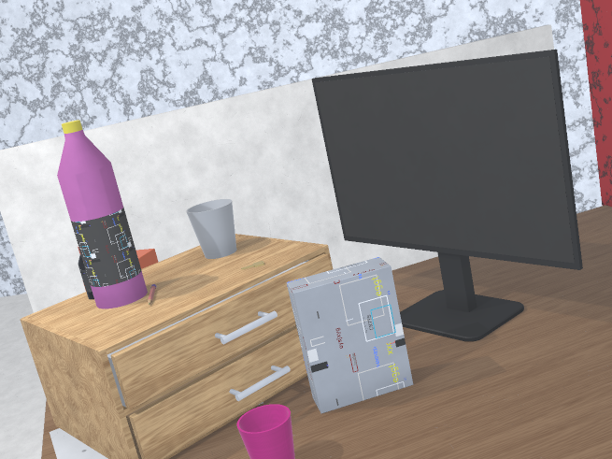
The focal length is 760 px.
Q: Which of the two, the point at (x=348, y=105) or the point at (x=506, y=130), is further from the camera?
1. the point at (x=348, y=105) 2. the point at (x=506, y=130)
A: 1
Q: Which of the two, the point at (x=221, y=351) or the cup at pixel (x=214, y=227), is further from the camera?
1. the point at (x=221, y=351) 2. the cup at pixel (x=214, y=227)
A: 2
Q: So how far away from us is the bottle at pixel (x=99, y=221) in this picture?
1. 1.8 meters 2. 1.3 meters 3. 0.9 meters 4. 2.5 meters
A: 2
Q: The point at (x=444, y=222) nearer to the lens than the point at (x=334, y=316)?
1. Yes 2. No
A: 2
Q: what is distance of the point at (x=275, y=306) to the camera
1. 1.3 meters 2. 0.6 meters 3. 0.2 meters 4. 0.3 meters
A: 1
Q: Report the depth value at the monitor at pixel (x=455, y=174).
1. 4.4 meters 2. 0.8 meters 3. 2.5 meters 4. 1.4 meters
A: 4
